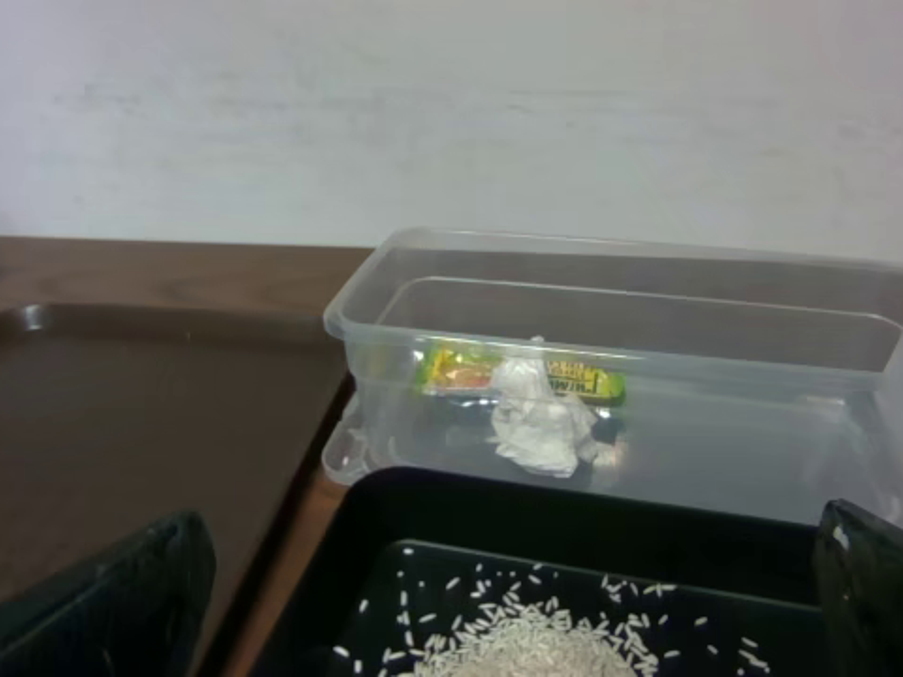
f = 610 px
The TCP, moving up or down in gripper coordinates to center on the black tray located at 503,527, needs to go 0.128 m down.
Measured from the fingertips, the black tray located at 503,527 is 0.196 m away.
